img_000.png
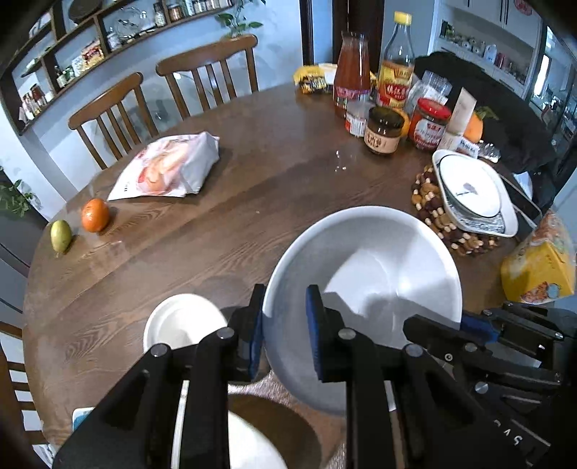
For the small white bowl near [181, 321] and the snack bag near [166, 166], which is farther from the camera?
the snack bag
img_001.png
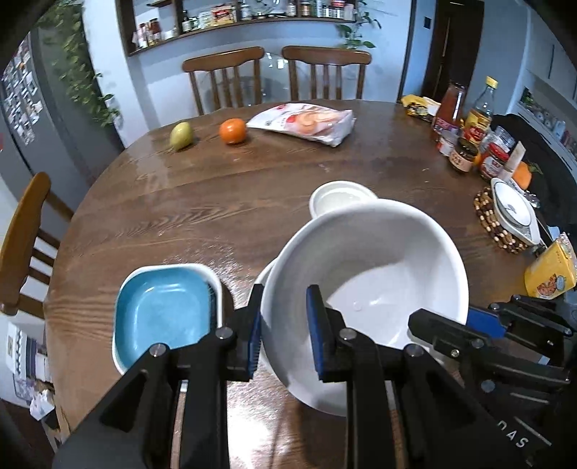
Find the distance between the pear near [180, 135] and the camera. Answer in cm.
~40.9 centimeters
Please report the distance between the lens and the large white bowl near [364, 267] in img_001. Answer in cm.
~14.1 centimeters
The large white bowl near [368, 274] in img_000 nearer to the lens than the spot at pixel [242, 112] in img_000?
yes
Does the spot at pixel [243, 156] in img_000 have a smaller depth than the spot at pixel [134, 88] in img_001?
yes
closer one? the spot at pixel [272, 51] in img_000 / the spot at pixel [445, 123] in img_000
the spot at pixel [445, 123] in img_000
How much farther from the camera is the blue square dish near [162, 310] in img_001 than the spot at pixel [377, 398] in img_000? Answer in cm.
17.4 centimeters
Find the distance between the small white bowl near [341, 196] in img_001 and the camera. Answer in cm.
~27.0 centimeters
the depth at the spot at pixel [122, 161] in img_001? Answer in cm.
~45.1 centimeters
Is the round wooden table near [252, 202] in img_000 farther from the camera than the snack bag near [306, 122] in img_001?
no
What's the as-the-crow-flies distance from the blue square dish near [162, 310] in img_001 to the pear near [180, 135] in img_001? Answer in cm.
~37.4 centimeters
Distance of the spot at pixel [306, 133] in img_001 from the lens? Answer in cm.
~40.2 centimeters
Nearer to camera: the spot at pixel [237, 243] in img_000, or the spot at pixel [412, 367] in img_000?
the spot at pixel [412, 367] in img_000
